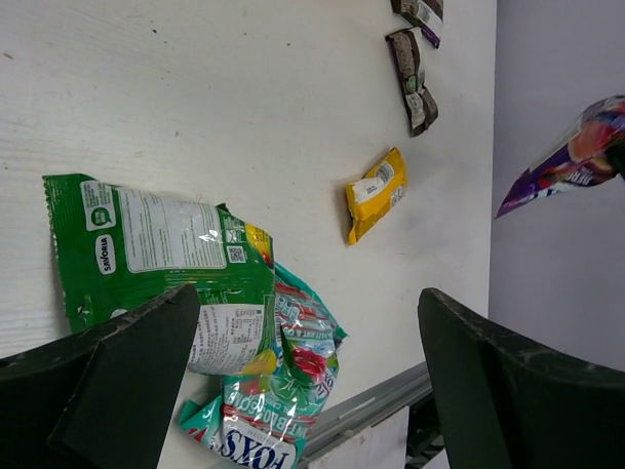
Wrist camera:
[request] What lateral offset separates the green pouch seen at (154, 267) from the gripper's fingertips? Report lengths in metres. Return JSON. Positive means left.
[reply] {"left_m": 0.09}
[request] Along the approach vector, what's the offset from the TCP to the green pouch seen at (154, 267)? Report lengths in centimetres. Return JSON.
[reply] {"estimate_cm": 5}
